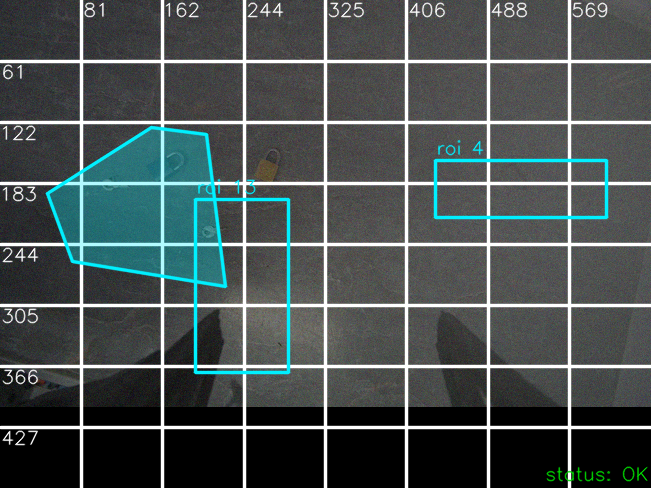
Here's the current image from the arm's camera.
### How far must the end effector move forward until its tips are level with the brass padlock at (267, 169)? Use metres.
That'd be 0.220 m.

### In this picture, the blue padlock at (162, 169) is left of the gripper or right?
Easy: left.

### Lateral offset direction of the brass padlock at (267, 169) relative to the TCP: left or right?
Left!

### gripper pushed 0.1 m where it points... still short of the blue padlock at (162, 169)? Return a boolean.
true

